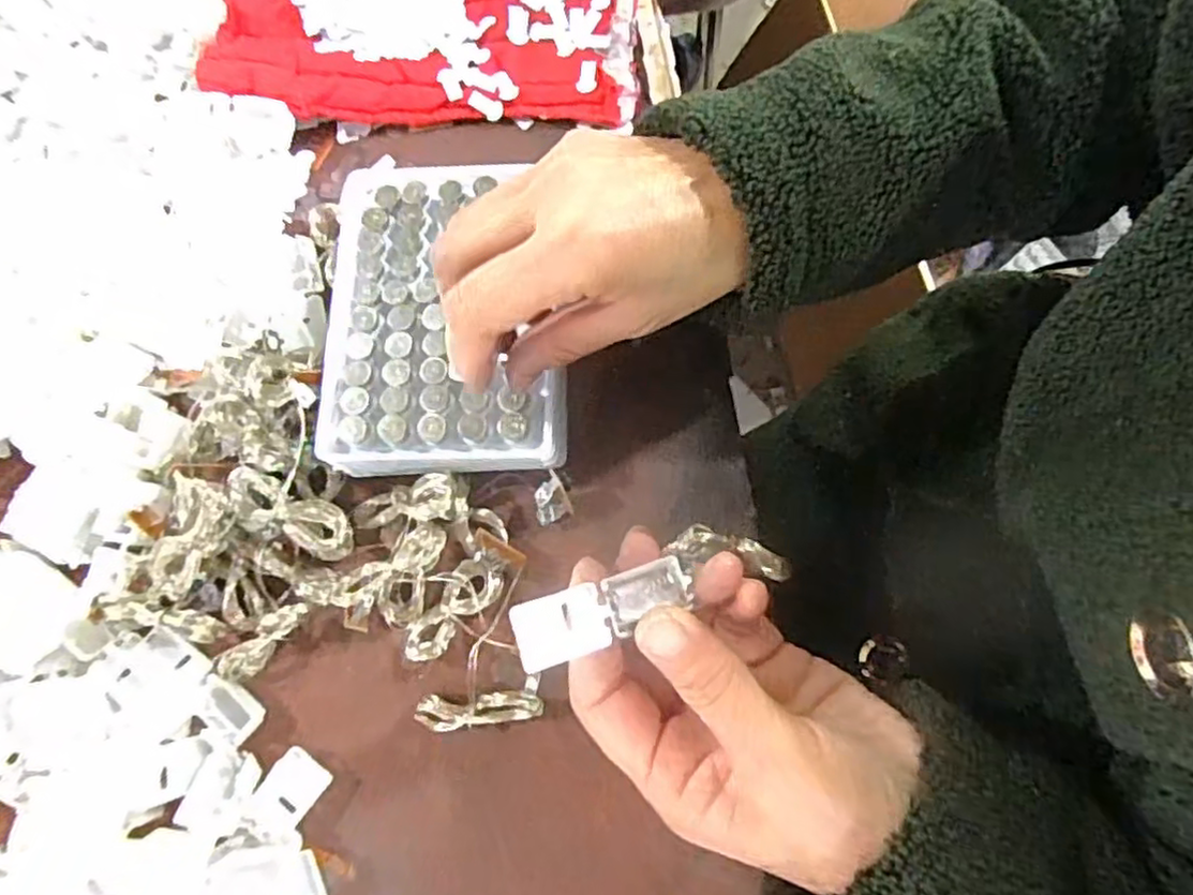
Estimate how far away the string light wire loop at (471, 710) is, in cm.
27.9
